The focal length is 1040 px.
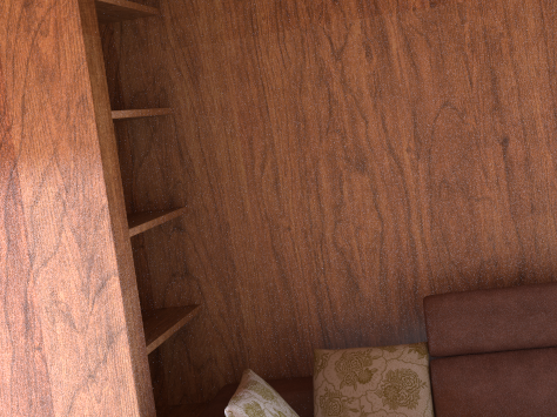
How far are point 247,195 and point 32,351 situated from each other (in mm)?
1062

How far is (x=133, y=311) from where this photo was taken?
323 centimetres

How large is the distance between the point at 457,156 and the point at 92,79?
1.38 meters

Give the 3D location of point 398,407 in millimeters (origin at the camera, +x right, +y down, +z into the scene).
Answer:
(397, 654, 3501)

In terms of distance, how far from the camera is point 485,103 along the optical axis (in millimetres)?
3721

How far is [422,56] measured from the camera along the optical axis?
12.3ft

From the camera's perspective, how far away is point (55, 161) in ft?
10.3

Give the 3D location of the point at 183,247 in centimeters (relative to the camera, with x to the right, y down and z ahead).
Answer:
(-36, 15, 398)

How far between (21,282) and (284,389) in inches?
42.6

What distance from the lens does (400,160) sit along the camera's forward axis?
3.80 m

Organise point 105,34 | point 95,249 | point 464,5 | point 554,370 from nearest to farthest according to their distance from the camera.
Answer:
point 95,249
point 554,370
point 464,5
point 105,34

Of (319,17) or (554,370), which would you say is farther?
(319,17)

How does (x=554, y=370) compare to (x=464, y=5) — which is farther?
(x=464, y=5)

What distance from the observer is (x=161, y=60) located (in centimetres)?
392

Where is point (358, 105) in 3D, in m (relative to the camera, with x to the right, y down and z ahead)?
(0.29, -0.38, 3.80)

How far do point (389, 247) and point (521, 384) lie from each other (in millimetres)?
688

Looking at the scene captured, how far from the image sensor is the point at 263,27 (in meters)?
3.83

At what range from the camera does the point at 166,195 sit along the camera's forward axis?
3.97 meters

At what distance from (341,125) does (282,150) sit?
0.24 meters

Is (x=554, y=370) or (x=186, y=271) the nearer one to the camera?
(x=554, y=370)

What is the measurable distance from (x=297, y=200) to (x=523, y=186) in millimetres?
813

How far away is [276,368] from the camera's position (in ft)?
13.0

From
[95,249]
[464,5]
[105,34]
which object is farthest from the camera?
[105,34]
